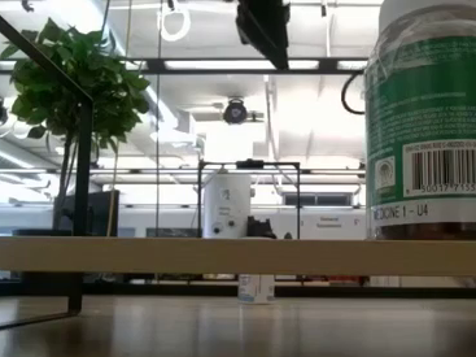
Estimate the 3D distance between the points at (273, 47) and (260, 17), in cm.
5.7
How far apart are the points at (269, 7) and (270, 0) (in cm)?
0.6
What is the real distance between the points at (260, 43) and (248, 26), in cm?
2.4
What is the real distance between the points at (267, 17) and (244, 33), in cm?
7.8
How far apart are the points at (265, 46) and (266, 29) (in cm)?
5.5
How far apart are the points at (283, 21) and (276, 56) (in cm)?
5.3
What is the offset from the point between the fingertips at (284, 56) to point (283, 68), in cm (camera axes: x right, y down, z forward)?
-0.1, 0.3, 2.1
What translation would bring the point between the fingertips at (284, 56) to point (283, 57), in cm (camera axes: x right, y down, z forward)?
-0.1, -0.8, 2.2
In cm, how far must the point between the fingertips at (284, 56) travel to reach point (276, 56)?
2.6
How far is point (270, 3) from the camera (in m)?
0.377
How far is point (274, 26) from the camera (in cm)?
38.1
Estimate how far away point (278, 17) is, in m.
0.380
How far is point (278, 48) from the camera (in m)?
0.434
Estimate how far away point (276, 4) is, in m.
0.377
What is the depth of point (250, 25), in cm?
44.2
